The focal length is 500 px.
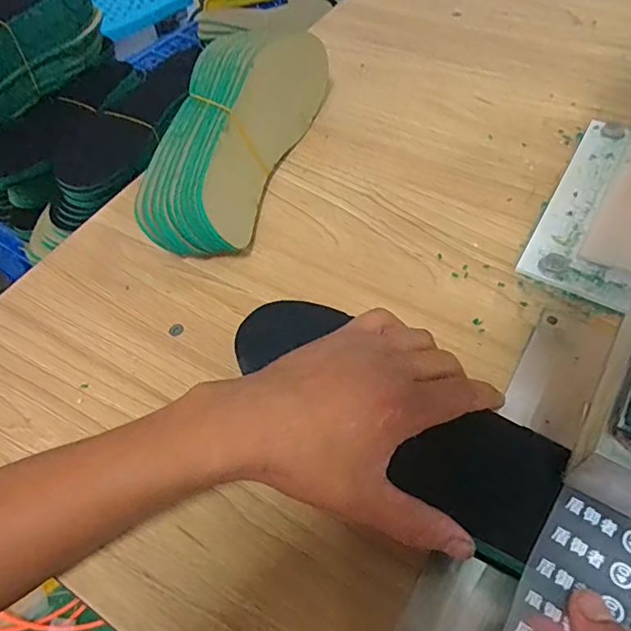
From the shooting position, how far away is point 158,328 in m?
0.366

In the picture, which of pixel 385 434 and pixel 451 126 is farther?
pixel 451 126

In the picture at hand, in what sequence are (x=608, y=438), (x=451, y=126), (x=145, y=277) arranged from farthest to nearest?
1. (x=451, y=126)
2. (x=145, y=277)
3. (x=608, y=438)

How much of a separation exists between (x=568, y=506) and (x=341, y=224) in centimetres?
26.4

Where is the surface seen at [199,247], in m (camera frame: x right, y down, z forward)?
(-0.087, -0.051, 0.371)

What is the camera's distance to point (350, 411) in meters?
0.227

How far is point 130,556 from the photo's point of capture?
0.284 meters

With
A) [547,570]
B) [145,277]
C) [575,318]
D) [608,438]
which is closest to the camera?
[608,438]

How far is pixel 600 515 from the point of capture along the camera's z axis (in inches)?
9.05

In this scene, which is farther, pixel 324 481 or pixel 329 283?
pixel 329 283

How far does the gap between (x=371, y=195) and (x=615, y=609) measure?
1.086 feet

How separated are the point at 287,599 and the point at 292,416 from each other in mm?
113

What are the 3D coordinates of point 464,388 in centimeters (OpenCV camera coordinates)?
(7.7, 3.7, 25.5)

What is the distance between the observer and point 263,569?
27.4cm

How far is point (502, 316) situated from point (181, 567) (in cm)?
26.5

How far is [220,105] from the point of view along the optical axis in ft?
1.319

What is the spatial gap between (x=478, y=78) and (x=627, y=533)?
1.506 feet

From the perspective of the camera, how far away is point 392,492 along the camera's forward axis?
231 millimetres

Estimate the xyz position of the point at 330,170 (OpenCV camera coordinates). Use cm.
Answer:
(1.4, -13.3, 45.5)

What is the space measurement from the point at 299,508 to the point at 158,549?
84 millimetres

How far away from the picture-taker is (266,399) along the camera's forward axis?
9.23 inches

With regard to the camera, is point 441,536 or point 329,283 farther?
point 329,283

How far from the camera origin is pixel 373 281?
38.0 centimetres
